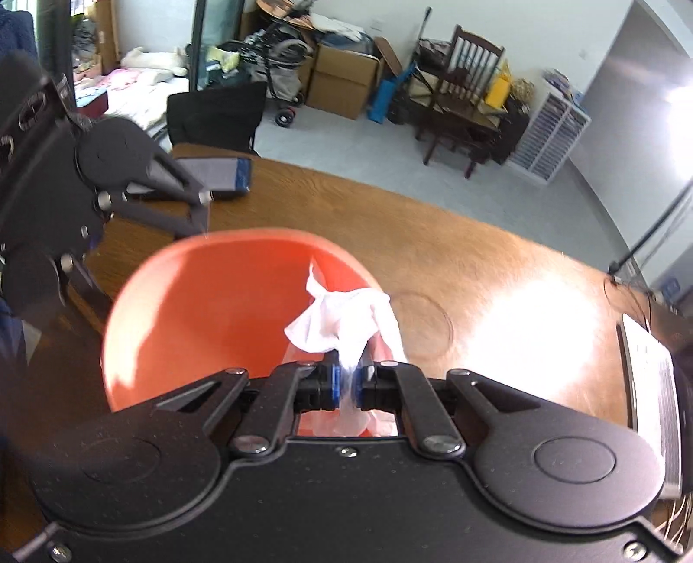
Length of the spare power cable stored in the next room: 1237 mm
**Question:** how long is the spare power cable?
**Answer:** 1237 mm

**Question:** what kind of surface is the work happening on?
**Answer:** It's a brown wooden tabletop in an indoor room.

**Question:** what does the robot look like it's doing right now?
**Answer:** It's holding a crumpled white tissue or cloth at an orange container, either putting it in or taking it out.

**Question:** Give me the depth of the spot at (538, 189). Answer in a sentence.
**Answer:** Measured from the camera, the spot at (538, 189) is 2.47 m away.

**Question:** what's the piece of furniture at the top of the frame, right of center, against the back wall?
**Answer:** a dark wooden chair

